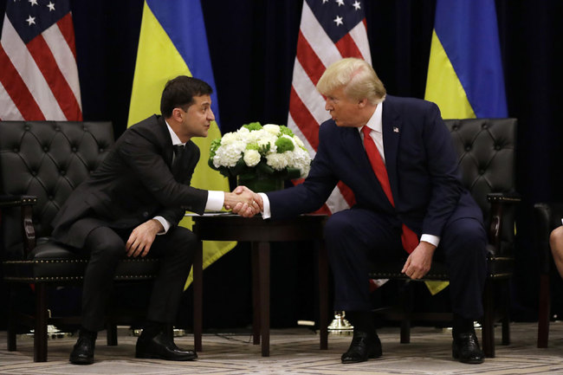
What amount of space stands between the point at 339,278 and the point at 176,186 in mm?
800

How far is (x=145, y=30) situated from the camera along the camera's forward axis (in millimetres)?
9719

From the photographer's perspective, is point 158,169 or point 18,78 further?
point 18,78

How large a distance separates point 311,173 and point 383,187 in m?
0.51

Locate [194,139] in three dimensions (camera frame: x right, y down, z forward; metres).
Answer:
(-0.45, -0.25, 9.43)

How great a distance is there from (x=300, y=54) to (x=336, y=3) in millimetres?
333

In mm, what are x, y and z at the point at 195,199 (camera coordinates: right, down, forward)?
(-357, 50, 7527)

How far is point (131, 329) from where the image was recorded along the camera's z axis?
9.77m

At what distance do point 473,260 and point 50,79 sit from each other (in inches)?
132

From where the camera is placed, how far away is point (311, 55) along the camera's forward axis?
972cm

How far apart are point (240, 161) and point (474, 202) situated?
115 centimetres

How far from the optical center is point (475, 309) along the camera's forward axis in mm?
6973

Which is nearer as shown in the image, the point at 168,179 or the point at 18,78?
the point at 168,179

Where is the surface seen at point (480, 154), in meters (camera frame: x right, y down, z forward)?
(0.96, -0.16, 8.73)

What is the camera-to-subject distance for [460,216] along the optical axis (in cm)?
719

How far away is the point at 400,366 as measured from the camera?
6.84 metres

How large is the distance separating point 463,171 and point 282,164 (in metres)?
1.15

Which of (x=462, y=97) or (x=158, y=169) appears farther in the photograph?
(x=462, y=97)

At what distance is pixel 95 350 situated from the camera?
26.9 ft

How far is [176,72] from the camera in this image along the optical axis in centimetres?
964

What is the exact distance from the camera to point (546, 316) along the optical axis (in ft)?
27.0
